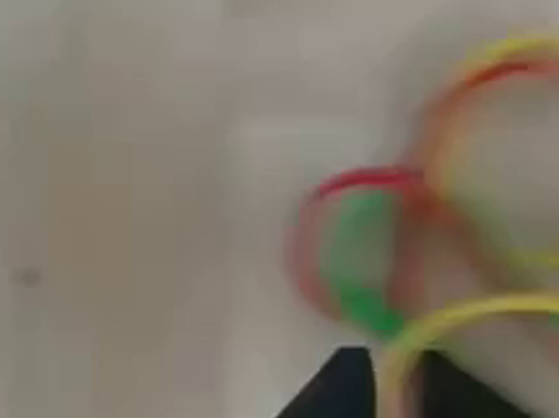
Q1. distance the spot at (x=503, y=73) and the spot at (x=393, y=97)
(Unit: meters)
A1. 0.016 m.

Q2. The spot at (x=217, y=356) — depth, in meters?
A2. 0.139 m.

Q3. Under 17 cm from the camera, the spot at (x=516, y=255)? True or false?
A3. True.

